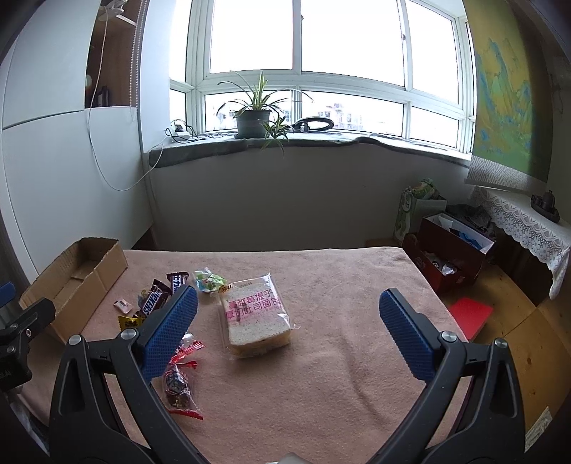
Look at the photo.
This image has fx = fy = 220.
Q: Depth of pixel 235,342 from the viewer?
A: 23.2 centimeters
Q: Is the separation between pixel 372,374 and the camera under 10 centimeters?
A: No
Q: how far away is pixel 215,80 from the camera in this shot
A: 123.6 centimeters
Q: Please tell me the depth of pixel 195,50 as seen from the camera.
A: 108.1 centimeters
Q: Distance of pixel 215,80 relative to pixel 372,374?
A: 168.5 centimeters
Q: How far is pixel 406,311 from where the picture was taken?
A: 8.0 centimeters
